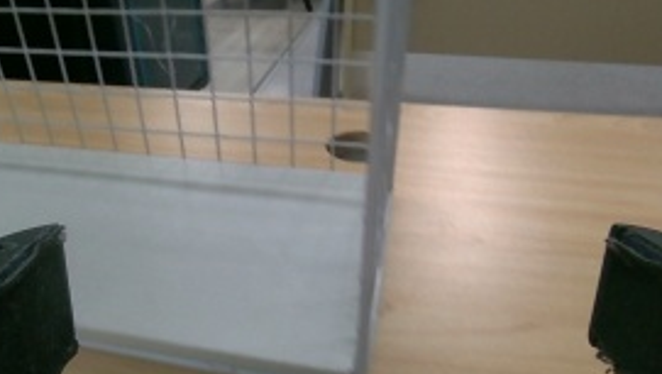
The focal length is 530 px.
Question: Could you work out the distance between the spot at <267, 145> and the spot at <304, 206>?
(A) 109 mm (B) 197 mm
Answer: A

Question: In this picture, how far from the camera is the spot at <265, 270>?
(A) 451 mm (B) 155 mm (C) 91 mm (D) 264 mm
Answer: D

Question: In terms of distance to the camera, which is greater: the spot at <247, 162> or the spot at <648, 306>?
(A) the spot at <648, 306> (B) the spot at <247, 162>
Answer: B

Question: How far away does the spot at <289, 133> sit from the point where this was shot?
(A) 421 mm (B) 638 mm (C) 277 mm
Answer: A

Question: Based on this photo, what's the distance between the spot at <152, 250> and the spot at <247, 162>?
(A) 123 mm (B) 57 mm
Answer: A

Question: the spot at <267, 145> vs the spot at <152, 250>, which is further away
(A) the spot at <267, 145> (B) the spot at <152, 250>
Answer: A

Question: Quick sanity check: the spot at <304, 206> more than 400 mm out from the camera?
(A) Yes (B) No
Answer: B

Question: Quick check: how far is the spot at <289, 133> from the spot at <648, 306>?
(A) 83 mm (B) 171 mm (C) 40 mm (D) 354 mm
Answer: D

